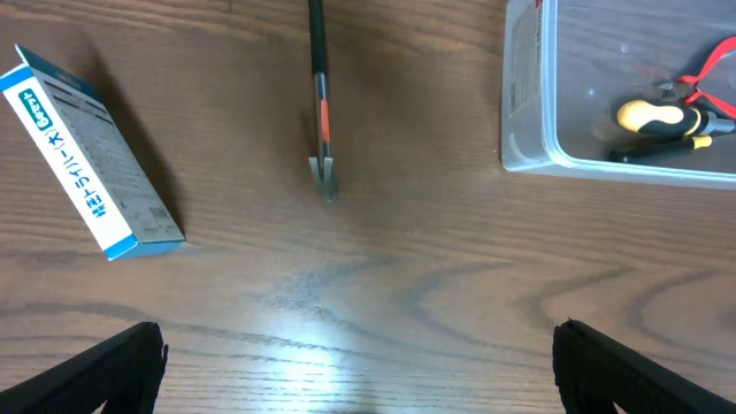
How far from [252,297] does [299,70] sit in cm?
19.7

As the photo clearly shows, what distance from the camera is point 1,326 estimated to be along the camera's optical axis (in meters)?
0.289

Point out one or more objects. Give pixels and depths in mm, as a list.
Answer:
- small blue-and-white box [93, 150]: 245 mm

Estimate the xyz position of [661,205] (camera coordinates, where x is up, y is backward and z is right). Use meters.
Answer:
(0.002, -0.345, 0.272)

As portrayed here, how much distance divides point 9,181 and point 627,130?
53.4 centimetres

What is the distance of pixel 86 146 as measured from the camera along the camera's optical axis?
0.786 feet

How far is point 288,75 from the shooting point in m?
0.322

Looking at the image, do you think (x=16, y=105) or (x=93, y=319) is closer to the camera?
(x=16, y=105)

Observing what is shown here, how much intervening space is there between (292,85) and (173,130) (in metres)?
0.107

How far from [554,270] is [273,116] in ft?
0.924

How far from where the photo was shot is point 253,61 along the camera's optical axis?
1.052 feet

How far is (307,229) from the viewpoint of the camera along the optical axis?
315 mm

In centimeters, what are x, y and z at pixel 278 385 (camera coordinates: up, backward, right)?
(-14.6, -30.4, -7.5)

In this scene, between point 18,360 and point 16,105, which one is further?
point 18,360

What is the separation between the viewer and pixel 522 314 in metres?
0.326

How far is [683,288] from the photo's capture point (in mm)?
341

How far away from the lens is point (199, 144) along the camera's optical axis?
312 millimetres

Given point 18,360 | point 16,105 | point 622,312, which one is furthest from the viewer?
point 622,312
